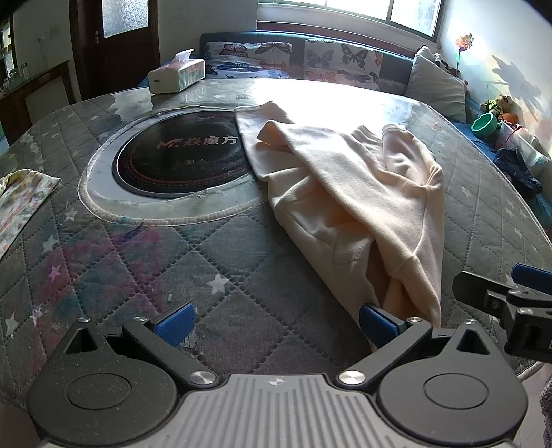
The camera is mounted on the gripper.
The range from the camera to the surface at [422, 340] is 7.7 centimeters.
The distance between the camera and the surface at [294, 155] comes out to 27.8 centimeters.
Between the surface at [122, 211] and the surface at [233, 360], the nearer to the camera turns out to be the surface at [233, 360].
Relative to the surface at [220, 314], the surface at [68, 227] is further back by 3.6 centimeters.
Seen from the camera, the surface at [365, 274] lies at a depth of 15.4 centimeters.
